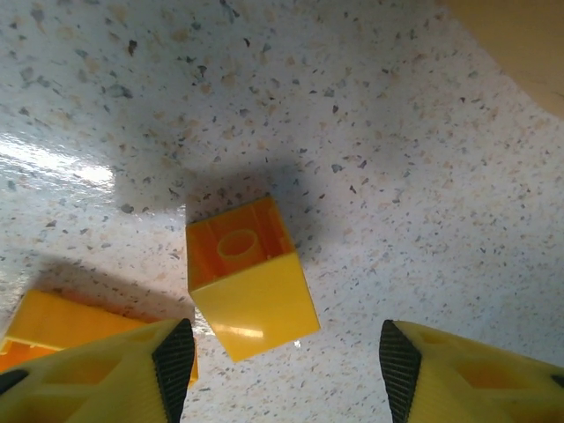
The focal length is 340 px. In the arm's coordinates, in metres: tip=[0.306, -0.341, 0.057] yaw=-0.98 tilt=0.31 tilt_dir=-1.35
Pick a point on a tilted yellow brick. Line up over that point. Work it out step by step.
Tilted yellow brick: pixel (250, 282)
Spot straight below the gripper: (275, 303)
Error right in the picture ≈ -0.006 m
Error up in the picture ≈ 0.010 m
Picture right, in the arm's axes = (cos(yaw), sin(yaw)) = (cos(-0.98), sin(-0.98)) = (0.557, -0.830)
Picture up, in the arm's axes = (-sin(yaw), cos(yaw)) = (0.830, 0.557)
Move = error right × picture right + error up × picture up = -0.006 × (0.557, -0.830) + 0.010 × (0.830, 0.557) = (0.005, 0.011) m
New position = tip + move = (0.306, -0.341) + (0.005, 0.011) = (0.311, -0.330) m
Length of the move = √(0.005² + 0.011²) = 0.012 m
Lined up already (within 0.02 m)? 0.012 < 0.02, so yes
